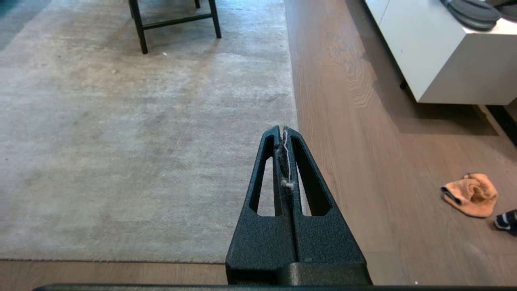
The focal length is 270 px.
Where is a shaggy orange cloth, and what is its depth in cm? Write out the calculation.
Location: (469, 193)
Edge pixels: (454, 206), (494, 187)
Span in pixels = sqrt((494 - 454)^2 + (206 - 187)^2) = 44 px
Physical span ≈ 14.1 cm
Distance from the camera = focal length * physical span / span in pixels = 270 * 14.1 / 44 = 86.5 cm
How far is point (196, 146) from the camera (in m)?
1.006
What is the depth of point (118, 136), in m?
1.018
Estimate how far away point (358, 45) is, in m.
1.476
